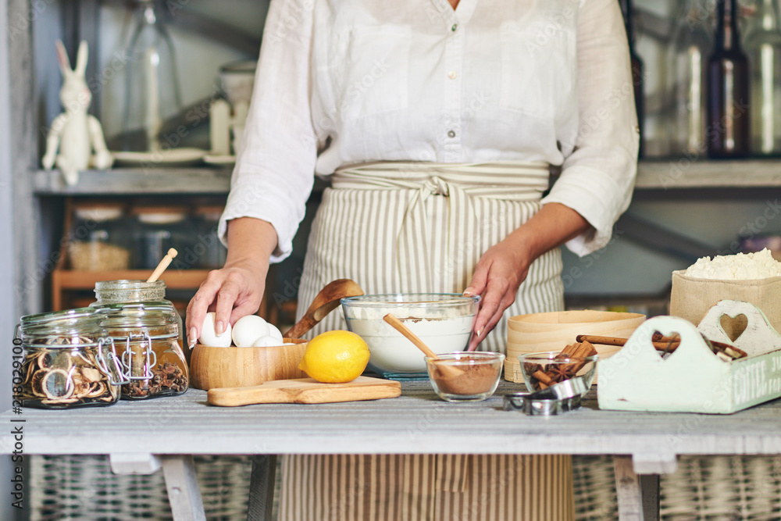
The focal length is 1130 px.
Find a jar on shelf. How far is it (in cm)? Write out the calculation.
Pixel: (67, 361)
Opposite edges: (19, 323), (117, 399)
Size in the image = √((117 − 19)² + (399 − 323)²) = 124 px
Actual size ≈ 14.3 cm
Depth = focal length × actual size / size in the image = 1130 × 14.3 / 124 = 130.3 cm
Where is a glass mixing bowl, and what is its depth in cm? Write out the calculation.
Pixel: (416, 316)
Opposite edges: (351, 330), (474, 319)
Size in the image = √((474 − 351)² + (330 − 319)²) = 123 px
Actual size ≈ 15.8 cm
Depth = focal length × actual size / size in the image = 1130 × 15.8 / 123 = 145.2 cm
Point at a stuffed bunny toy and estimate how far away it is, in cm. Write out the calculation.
Pixel: (76, 124)
Opposite edges: (77, 180), (79, 44)
Size in the image = √((79 − 77)² + (180 − 44)²) = 136 px
Actual size ≈ 28.9 cm
Depth = focal length × actual size / size in the image = 1130 × 28.9 / 136 = 240.1 cm
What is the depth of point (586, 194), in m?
1.770
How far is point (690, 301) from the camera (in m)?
1.415
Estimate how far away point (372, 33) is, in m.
1.793
